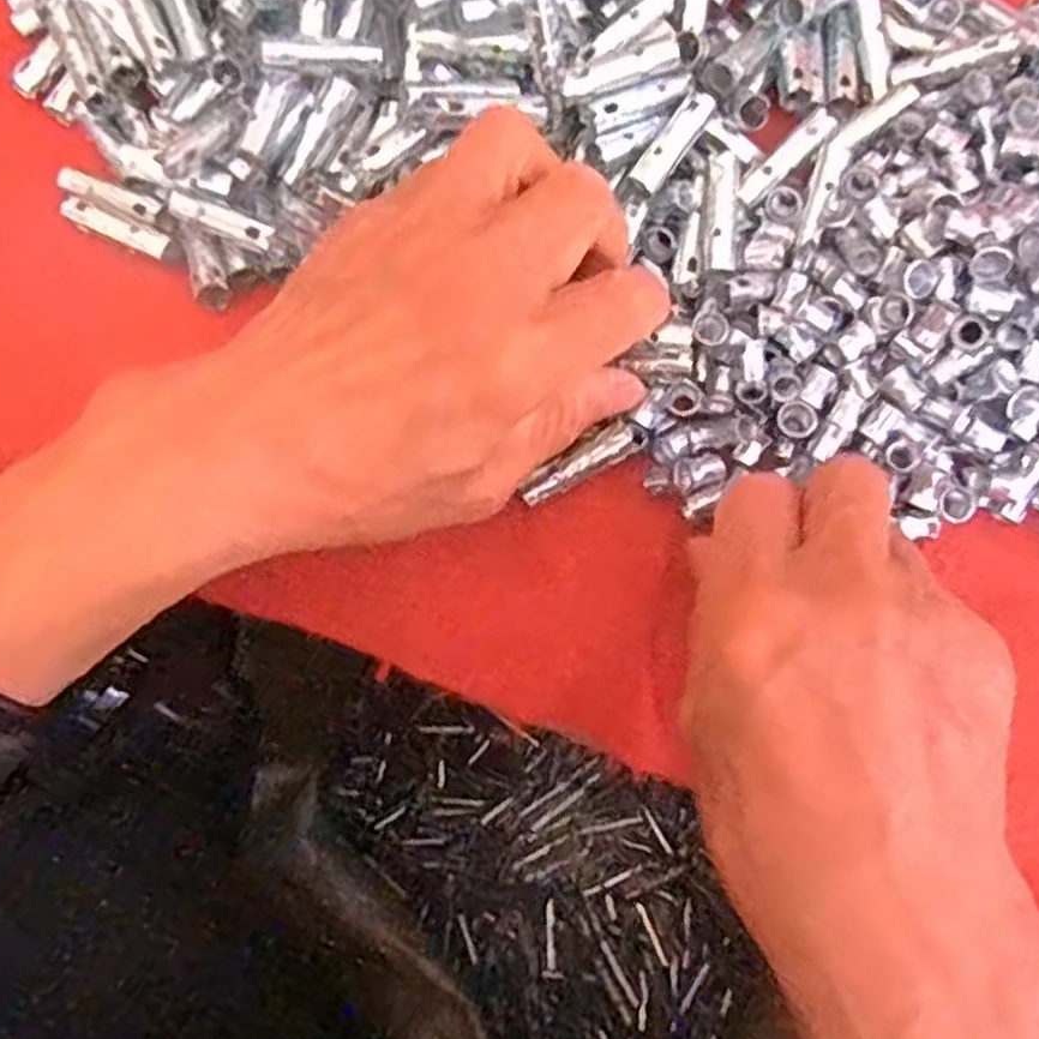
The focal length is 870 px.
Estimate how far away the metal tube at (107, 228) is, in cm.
29.3
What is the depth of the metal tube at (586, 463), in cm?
27.4
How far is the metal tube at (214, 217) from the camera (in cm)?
28.6
